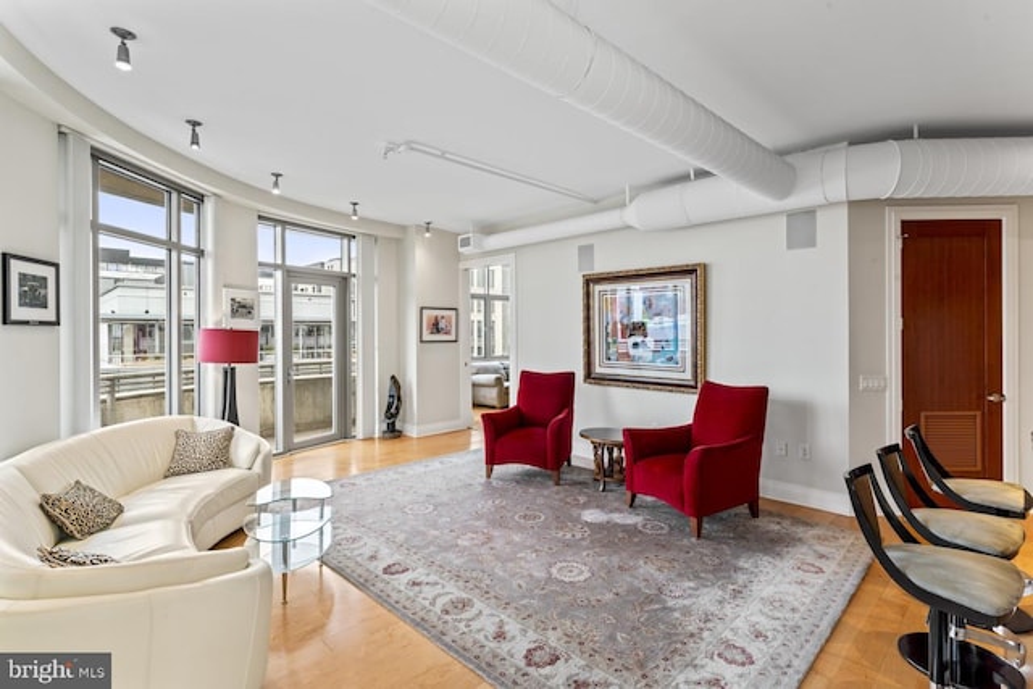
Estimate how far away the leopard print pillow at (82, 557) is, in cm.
188.3
